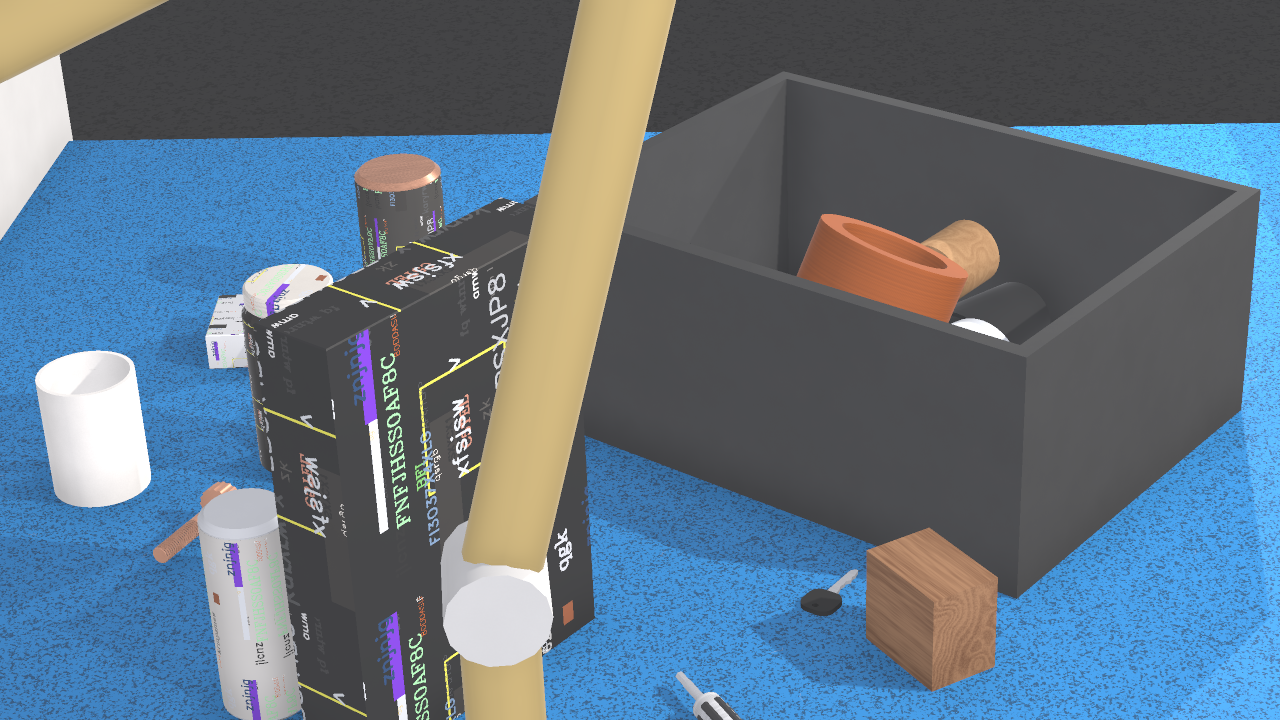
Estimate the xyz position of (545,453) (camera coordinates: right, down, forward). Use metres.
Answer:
(-0.046, 0.045, 1.167)

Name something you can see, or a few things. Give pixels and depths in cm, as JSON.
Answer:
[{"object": "box", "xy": [398, 464], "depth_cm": 130.5}, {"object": "block", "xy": [931, 608], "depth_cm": 139.0}]

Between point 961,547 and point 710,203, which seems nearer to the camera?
point 961,547

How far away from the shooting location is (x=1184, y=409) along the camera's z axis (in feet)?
5.322

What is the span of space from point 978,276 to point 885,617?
1.172 ft

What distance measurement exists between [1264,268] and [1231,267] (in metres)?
0.298

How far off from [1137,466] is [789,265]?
0.412 metres

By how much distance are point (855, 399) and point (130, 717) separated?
48.7cm

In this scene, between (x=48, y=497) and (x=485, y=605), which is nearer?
(x=485, y=605)

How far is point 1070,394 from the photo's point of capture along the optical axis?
4.853 ft

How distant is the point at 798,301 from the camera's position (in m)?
1.521

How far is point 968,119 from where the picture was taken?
68.95 inches

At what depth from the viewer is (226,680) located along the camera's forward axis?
1.403 m

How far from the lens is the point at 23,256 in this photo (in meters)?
2.011

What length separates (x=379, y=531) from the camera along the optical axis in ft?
4.289

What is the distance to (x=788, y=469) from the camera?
1585 mm

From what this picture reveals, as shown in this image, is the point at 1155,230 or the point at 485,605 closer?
the point at 485,605

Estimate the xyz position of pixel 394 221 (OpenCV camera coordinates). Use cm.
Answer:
(-18.6, -10.5, 181.9)
